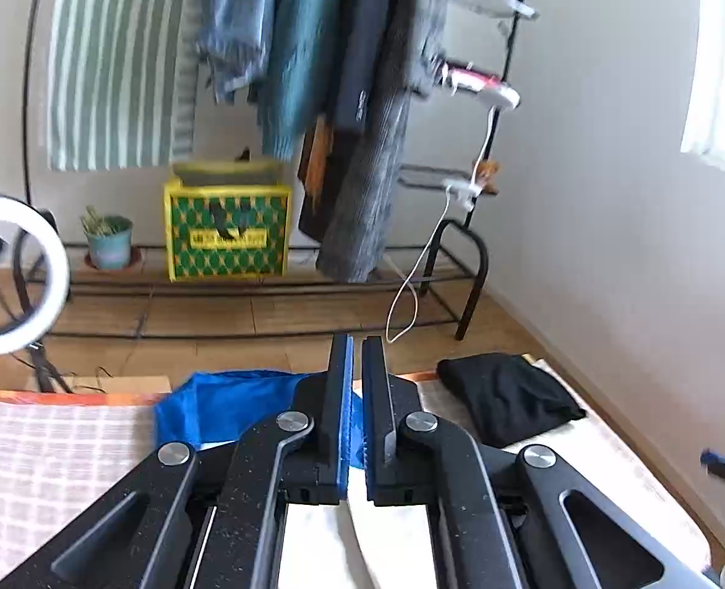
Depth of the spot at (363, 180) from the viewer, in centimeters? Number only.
80.1

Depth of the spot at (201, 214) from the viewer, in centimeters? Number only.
83.8

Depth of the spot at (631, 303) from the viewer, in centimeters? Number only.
100.3

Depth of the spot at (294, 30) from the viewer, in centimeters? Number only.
57.4

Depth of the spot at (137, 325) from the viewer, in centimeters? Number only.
102.5

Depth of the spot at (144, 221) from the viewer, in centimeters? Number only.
104.5

